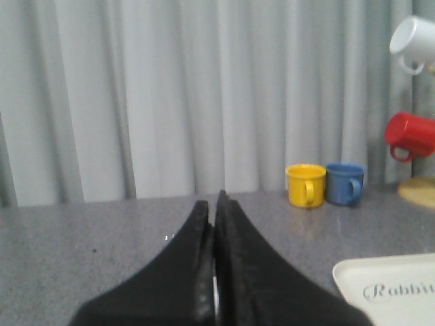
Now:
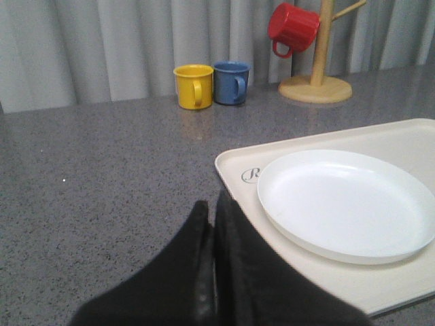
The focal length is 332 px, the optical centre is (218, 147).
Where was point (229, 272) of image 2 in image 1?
on the gripper
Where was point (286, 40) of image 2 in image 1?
[406, 146]
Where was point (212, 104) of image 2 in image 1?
[323, 202]
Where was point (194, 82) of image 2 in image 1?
[306, 182]
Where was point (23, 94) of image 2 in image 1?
[155, 184]
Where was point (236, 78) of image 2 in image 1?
[350, 180]
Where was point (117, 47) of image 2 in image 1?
[236, 146]
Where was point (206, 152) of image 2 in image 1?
[320, 257]
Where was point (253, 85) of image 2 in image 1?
[368, 185]
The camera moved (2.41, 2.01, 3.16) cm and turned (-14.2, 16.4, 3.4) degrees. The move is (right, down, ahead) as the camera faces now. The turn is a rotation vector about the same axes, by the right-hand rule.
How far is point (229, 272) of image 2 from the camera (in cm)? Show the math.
In image 1: it moves with the camera, so can't triangulate
Depth ≈ 8.3 cm
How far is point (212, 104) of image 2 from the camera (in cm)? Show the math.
In image 1: (323, 202)
Lens distortion: small
Without the rotation = (323, 202) rotated by (14.2, -16.4, -3.4) degrees = (224, 115)
Parallax in x = 224 − 212 = 12 px
Pixels from centre = 224 − 218 = 6 px
Depth = (focal length × move right − pixels from centre × move ahead) / parallax = (332 × 2.41 − 6 × 3.16) / 12 = (800.12 − 18.96) / 12 = 781.16 / 12 = 65.1 cm
